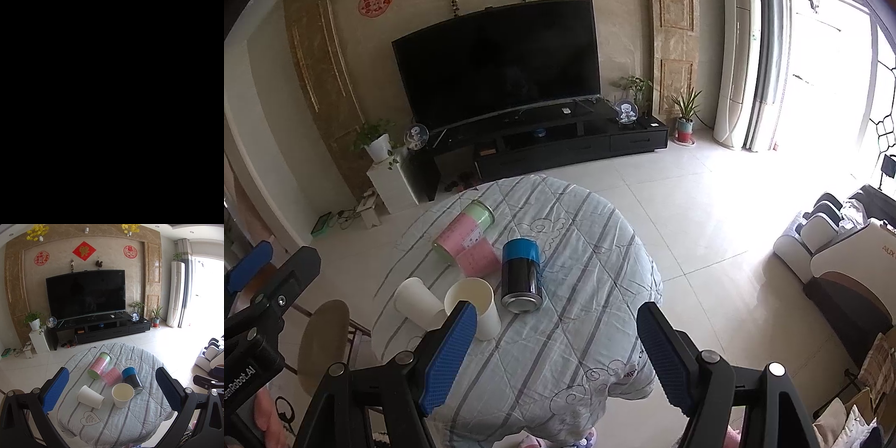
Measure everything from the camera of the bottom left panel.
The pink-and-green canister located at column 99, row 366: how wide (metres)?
approximately 0.060 m
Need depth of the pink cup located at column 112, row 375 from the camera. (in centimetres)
approximately 41.6 cm
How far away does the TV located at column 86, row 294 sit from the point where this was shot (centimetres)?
approximately 171.7 cm
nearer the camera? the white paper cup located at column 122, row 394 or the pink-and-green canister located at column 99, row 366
the white paper cup
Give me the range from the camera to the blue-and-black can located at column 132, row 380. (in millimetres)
approximately 385 mm
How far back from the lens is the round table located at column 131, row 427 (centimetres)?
approximately 25.9 cm
